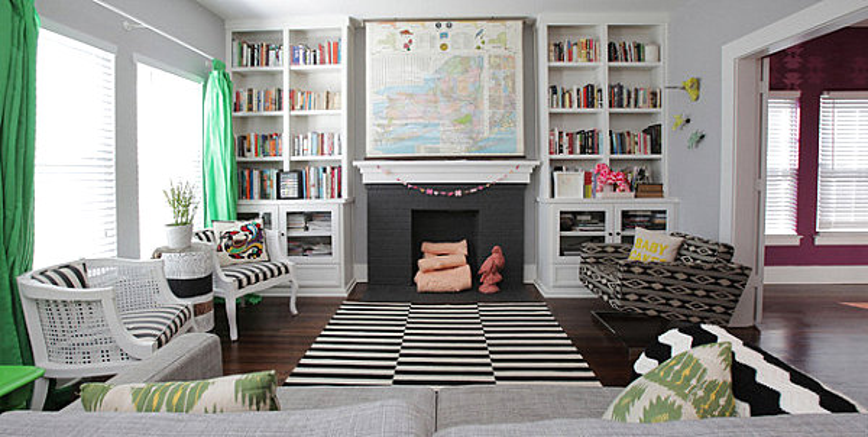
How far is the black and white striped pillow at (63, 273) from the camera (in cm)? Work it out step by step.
Opposite edges: (29, 276), (86, 274)
Real span ~ 27.1 cm
Span in the image = sqrt((86 - 29)**2 + (276 - 274)**2) = 57 px
Focal length ~ 520 px
Distance from the camera = focal length * real span / span in the image = 520 * 27.1 / 57 = 247.2 cm
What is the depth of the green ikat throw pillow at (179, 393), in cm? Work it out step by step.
Opposite edges: (79, 398), (276, 390)
Real span ~ 36.4 cm
Span in the image = sqrt((276 - 79)**2 + (398 - 390)**2) = 197 px
Distance from the camera = focal length * real span / span in the image = 520 * 36.4 / 197 = 96.1 cm
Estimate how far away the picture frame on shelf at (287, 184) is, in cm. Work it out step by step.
Opposite edges: (289, 170), (289, 199)
Real span ~ 28.8 cm
Span in the image = 199 - 170 = 29 px
Distance from the camera = focal length * real span / span in the image = 520 * 28.8 / 29 = 516.4 cm
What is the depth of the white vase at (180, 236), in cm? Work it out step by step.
Opposite edges: (166, 235), (192, 235)
Real span ~ 18.0 cm
Span in the image = 192 - 166 = 26 px
Distance from the camera = focal length * real span / span in the image = 520 * 18.0 / 26 = 360.0 cm
